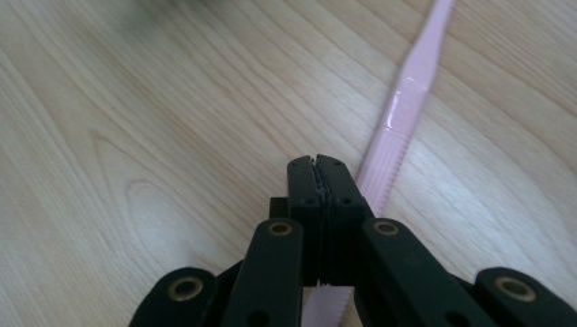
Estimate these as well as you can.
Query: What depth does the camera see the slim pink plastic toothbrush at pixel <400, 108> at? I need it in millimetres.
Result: 113 millimetres.
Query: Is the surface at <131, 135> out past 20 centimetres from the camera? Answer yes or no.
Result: No.
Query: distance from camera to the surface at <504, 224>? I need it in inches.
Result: 4.0 inches.
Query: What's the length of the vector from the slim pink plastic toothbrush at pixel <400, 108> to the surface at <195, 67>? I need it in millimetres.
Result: 89 millimetres.
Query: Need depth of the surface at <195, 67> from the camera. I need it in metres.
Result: 0.131 metres.
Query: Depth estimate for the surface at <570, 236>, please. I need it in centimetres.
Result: 9.8 centimetres.
